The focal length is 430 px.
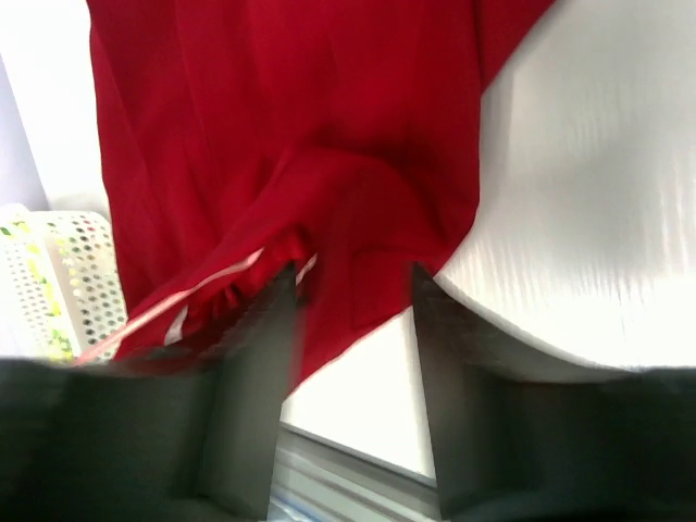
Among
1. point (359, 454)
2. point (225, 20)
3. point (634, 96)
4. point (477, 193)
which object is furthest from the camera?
point (359, 454)

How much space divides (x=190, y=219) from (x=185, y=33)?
0.119m

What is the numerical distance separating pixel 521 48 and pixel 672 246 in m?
0.101

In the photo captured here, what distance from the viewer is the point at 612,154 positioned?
0.542 feet

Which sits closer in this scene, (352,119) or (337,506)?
(352,119)

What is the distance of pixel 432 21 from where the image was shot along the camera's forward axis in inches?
6.93

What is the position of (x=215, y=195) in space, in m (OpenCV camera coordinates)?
(-0.092, -0.046, 0.284)

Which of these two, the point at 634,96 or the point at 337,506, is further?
the point at 337,506

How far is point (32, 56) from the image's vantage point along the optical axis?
605mm

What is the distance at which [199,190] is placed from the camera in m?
0.292

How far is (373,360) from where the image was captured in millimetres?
267

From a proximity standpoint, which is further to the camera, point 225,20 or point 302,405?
point 302,405

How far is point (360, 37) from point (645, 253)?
15.1 centimetres

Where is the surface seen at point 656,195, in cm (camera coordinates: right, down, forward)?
(11.4, -2.6, 15.8)

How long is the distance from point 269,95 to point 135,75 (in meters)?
0.126

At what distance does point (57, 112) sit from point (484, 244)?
0.630 m

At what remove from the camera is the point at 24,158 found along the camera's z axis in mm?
704

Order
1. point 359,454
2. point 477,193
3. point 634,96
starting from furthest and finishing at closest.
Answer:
point 359,454 → point 477,193 → point 634,96

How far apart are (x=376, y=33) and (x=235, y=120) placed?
0.349ft

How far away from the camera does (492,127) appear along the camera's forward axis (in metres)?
0.195

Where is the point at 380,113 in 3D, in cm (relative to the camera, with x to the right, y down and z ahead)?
(1.3, -7.0, 19.7)

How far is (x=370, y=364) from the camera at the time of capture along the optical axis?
0.270m

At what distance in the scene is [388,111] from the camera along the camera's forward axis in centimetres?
19.4
